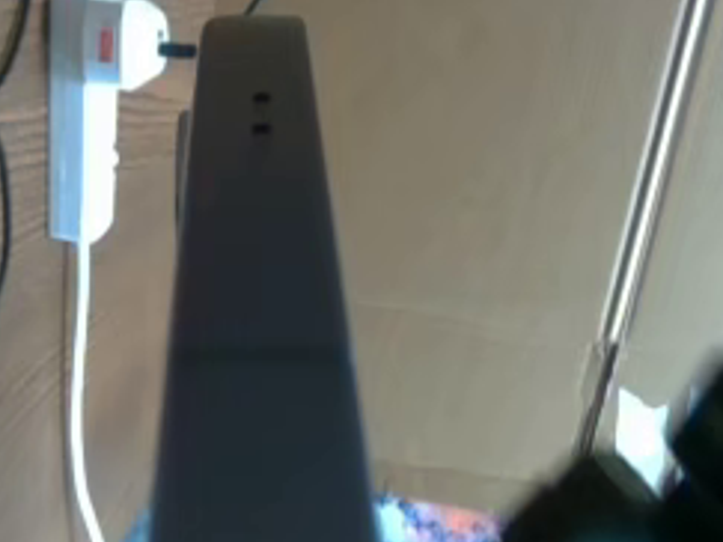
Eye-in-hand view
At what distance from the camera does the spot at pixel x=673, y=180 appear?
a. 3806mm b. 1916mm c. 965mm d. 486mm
c. 965mm
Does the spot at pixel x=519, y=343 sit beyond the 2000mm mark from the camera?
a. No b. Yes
a. No
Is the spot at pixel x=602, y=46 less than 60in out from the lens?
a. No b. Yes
b. Yes
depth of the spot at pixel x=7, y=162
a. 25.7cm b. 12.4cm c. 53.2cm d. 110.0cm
c. 53.2cm
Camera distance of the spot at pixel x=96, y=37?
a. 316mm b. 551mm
b. 551mm
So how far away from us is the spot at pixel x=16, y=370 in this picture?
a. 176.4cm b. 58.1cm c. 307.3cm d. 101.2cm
b. 58.1cm
